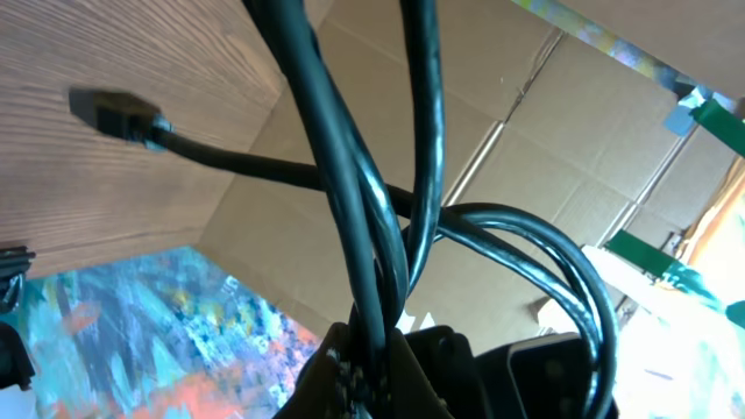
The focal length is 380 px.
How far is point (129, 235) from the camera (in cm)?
63.8
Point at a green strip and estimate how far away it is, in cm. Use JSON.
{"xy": [624, 244], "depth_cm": 74.7}
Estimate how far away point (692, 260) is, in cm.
73.2
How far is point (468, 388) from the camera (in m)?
0.173
